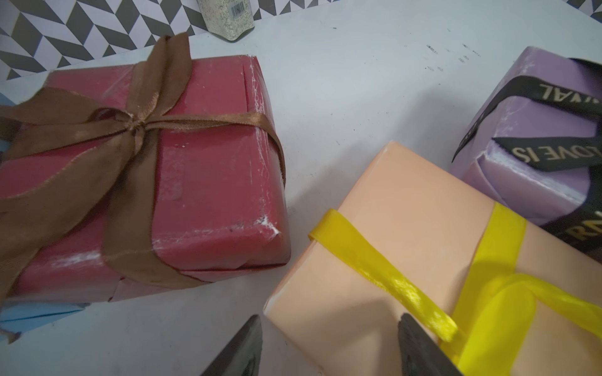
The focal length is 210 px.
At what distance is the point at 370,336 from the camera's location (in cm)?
9.1

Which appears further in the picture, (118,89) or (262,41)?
(262,41)

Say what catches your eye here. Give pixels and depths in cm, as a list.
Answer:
- tied brown bow (136, 125): 11.3 cm
- black lettered ribbon (553, 153): 12.6 cm
- dark red box (208, 182): 10.8 cm
- lilac box (537, 130): 13.4 cm

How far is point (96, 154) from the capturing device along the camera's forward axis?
0.10 metres

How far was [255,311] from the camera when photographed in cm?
15.1

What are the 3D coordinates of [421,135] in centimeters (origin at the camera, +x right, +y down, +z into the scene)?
(11.6, -6.4, 23.1)

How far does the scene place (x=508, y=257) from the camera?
106 millimetres

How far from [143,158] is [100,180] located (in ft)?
0.06

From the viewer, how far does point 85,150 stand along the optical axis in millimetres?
107

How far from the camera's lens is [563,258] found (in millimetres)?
109

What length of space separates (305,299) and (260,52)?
1.033 feet

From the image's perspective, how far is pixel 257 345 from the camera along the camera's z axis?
0.281ft

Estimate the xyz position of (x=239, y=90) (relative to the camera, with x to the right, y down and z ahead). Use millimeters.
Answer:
(-49, -65, 136)

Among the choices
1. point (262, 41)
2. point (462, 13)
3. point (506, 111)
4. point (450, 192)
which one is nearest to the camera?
point (450, 192)

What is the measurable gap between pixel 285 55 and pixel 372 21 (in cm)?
16.1

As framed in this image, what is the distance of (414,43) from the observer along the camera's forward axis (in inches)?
12.22

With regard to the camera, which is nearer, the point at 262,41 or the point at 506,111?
the point at 506,111

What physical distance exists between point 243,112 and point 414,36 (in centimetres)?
32.7
